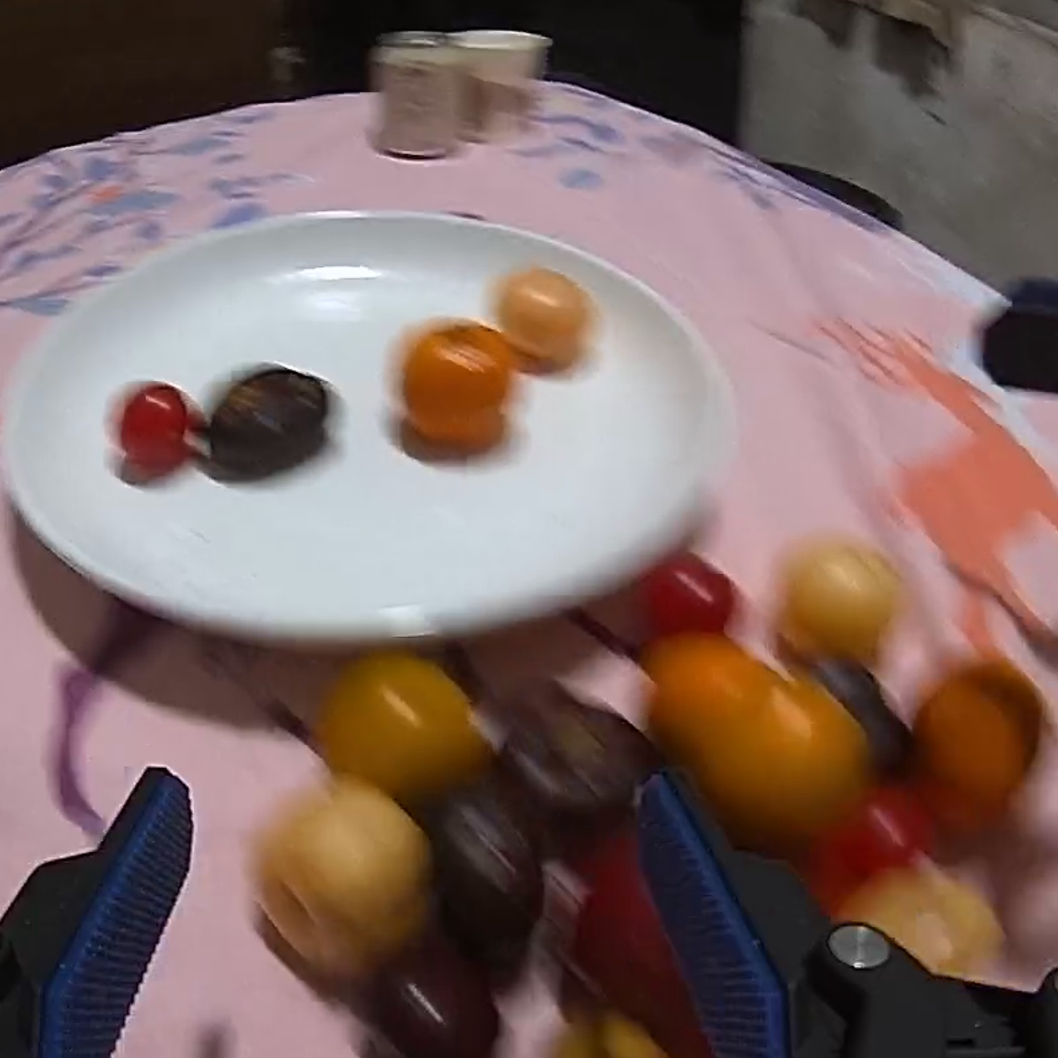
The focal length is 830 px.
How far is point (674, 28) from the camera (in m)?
1.366
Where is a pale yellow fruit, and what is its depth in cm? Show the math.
Location: (546, 310)
Edge pixels: (508, 277), (584, 354)
Apparent size = sqrt((584 - 508)^2 + (354 - 277)^2) = 108 px
Actual size ≈ 4.4 cm
Depth = focal length * actual size / apparent size = 830 * 4.4 / 108 = 33.8 cm
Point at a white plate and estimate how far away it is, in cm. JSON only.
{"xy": [359, 524], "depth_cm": 26.2}
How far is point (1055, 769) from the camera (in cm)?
18.9
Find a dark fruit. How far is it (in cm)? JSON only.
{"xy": [266, 420], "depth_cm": 26.6}
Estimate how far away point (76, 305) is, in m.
0.307
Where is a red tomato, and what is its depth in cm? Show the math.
Location: (155, 420)
Edge pixels: (146, 384), (168, 476)
Apparent size = sqrt((168 - 146)^2 + (476 - 384)^2) = 95 px
Actual size ≈ 3.2 cm
Depth = focal length * actual size / apparent size = 830 * 3.2 / 95 = 28.0 cm
